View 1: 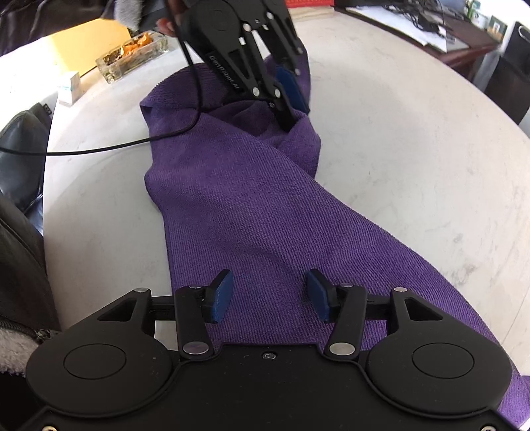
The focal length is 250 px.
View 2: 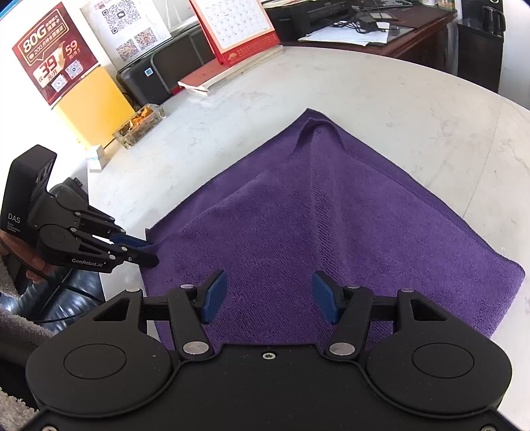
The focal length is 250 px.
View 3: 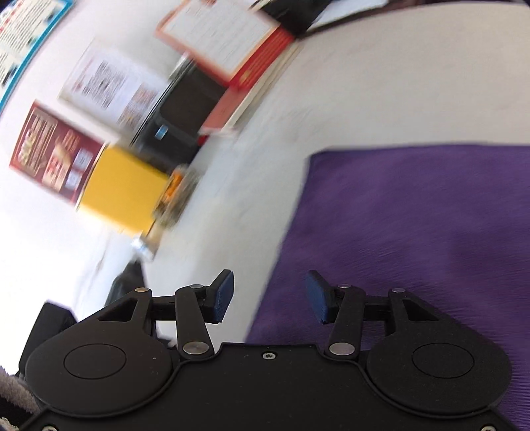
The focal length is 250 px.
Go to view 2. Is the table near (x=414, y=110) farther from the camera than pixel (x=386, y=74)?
no

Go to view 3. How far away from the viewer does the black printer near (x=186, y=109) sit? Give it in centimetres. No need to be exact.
55 cm from the camera.

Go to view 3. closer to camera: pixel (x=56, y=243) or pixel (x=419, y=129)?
That's pixel (x=419, y=129).

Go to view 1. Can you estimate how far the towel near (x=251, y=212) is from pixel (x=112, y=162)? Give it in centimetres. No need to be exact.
It's about 18 cm.

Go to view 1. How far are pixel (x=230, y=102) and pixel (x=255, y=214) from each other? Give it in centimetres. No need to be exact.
Roughly 13 cm in a straight line.

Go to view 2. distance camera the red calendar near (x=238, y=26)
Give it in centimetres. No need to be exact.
47 cm from the camera.

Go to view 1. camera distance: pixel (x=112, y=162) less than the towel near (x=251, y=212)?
no

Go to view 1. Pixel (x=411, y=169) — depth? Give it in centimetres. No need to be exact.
It's about 20 cm away.

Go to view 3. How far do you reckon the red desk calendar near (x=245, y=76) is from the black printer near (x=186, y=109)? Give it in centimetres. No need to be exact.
About 19 cm.

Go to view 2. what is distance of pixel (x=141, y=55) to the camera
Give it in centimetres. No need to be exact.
57 cm from the camera.

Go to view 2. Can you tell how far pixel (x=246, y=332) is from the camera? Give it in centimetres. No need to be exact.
The depth is 19 cm.

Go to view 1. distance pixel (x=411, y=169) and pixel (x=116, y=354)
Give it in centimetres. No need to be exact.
About 25 cm apart.

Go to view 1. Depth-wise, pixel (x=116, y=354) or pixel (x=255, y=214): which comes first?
Pixel (x=116, y=354).

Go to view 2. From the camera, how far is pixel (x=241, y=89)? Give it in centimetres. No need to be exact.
Depth: 49 cm.

